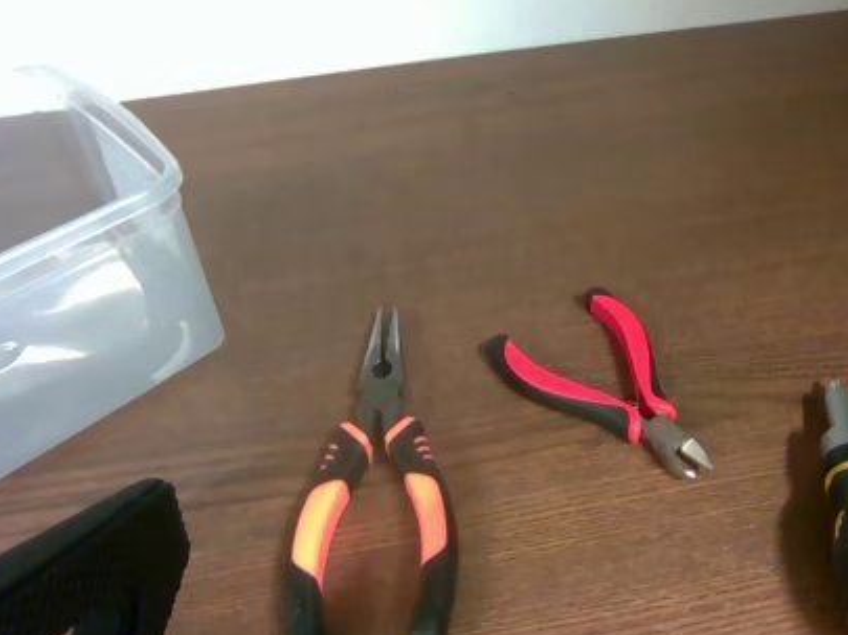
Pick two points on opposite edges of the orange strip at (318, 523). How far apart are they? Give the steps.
Actual span: about 3.2 cm
Opposite edges: (305, 569), (332, 481)
Apparent span = sqrt((332 - 305)^2 + (569 - 481)^2) = 92 px
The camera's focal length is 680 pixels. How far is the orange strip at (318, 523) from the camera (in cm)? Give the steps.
Depth = focal length * actual span / apparent span = 680 * 3.2 / 92 = 23.7 cm
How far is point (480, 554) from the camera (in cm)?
25.0
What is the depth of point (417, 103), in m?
0.542
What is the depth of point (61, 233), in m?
0.251
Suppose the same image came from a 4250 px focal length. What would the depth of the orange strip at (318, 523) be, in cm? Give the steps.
Depth = focal length * actual span / apparent span = 4250 * 3.2 / 92 = 147.8 cm
